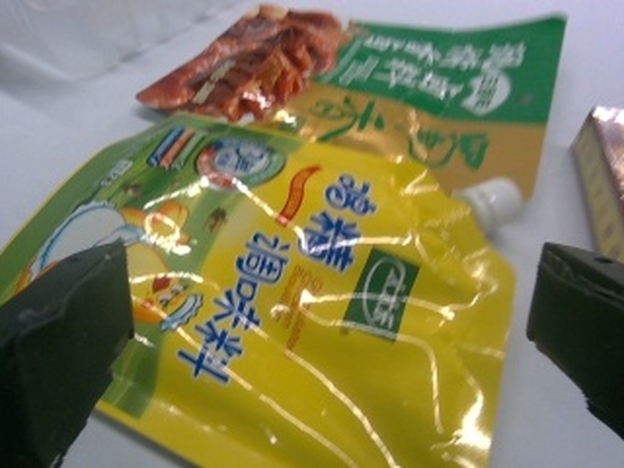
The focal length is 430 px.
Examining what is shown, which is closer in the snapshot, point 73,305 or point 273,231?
point 73,305

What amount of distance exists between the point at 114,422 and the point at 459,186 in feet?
0.57

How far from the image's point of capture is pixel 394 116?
0.780 ft

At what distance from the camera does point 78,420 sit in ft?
0.22

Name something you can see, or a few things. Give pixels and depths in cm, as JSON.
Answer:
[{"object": "yellow pouch", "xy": [289, 293], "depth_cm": 15.4}, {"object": "white spout", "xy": [492, 201], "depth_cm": 17.7}]

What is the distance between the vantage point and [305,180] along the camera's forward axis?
0.602ft

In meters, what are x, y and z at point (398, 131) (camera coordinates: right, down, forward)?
(0.046, -0.055, 0.230)

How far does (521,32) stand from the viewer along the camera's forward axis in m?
0.28

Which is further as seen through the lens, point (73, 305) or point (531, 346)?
point (531, 346)

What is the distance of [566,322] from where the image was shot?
82 mm

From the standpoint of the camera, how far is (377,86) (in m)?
0.25

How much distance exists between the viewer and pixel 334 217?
6.72 inches

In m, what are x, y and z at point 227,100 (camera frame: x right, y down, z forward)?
(-0.052, -0.081, 0.255)

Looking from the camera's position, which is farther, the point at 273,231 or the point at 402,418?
the point at 273,231

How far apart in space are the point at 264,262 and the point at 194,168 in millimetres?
61

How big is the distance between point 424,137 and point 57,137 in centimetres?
21.4

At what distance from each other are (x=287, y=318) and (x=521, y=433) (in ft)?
0.28

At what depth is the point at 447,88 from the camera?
0.25m
